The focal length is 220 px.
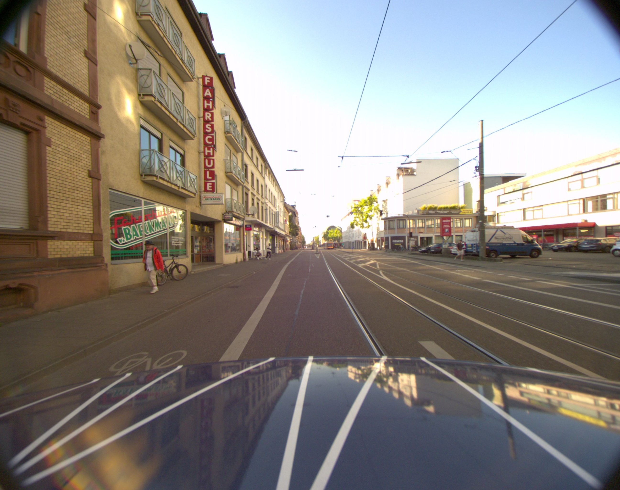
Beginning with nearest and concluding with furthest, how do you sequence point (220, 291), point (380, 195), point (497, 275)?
point (220, 291) < point (497, 275) < point (380, 195)

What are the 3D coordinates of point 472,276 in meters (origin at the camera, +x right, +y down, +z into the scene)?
(9.37, 1.68, 12.66)

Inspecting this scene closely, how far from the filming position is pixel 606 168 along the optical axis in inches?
938

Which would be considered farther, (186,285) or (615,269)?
(615,269)

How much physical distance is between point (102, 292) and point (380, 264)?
61.2 ft

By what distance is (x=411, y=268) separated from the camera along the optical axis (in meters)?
17.1

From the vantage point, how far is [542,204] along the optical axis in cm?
3064

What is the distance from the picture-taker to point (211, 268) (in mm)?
13557

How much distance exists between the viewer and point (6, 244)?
4.20 metres

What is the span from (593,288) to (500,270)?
6.39m

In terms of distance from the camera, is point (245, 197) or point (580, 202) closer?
point (245, 197)

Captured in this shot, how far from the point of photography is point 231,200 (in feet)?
51.8

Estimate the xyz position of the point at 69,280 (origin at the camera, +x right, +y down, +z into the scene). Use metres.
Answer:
(-5.80, 0.79, 5.23)

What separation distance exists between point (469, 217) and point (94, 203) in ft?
157

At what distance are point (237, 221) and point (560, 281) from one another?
20.0m

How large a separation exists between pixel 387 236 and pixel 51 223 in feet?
138

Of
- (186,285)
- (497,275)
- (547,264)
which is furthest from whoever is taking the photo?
(547,264)

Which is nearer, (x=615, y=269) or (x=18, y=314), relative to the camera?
(x=18, y=314)

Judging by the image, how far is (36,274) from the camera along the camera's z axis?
4.66 m

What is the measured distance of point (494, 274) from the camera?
44.3 feet

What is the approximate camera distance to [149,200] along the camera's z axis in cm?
833

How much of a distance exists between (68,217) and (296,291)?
6563 millimetres

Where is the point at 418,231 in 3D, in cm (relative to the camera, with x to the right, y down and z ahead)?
(1949, -287, 3963)
